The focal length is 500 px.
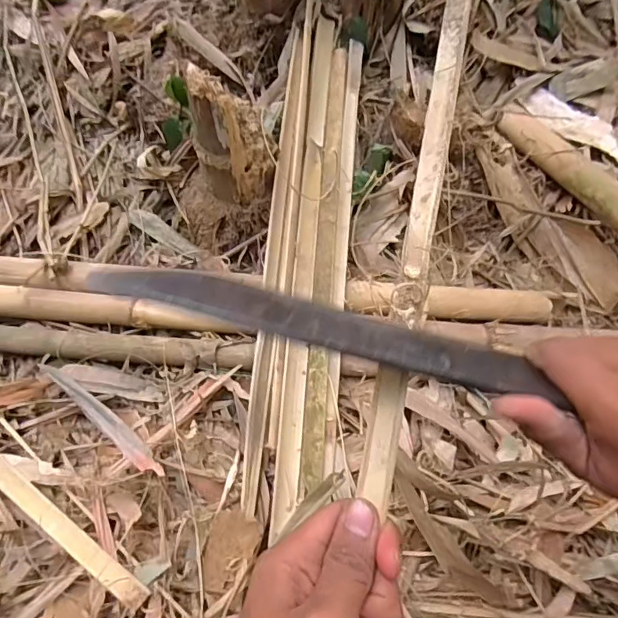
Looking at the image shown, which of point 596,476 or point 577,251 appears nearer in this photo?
point 596,476

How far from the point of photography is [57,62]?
1056 millimetres

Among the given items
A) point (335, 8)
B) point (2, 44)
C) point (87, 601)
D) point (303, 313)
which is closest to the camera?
point (303, 313)

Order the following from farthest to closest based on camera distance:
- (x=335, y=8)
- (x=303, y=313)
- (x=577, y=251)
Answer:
(x=335, y=8), (x=577, y=251), (x=303, y=313)

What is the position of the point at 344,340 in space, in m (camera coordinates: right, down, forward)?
(0.016, 0.014, 0.224)

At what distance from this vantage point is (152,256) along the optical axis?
0.80 meters

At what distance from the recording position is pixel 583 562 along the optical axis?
56.0 centimetres

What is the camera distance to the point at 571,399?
0.24 meters

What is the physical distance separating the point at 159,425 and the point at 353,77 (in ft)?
2.05

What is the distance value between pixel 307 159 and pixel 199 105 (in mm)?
188

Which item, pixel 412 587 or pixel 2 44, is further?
pixel 2 44

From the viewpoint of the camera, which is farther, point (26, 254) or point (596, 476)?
point (26, 254)

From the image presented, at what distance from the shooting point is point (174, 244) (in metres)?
0.81

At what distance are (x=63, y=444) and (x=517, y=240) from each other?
2.361ft

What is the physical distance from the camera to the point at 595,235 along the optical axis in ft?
2.56

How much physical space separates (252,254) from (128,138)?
397mm

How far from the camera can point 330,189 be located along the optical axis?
75.2cm

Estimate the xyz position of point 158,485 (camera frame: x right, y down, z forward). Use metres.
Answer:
(-0.174, 0.204, 0.581)

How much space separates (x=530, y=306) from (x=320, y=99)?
0.47 m

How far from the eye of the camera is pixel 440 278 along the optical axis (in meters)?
0.78

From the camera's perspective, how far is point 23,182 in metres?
0.89

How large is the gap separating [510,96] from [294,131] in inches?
15.51

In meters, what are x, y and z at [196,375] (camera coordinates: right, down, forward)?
(-0.153, 0.090, 0.687)
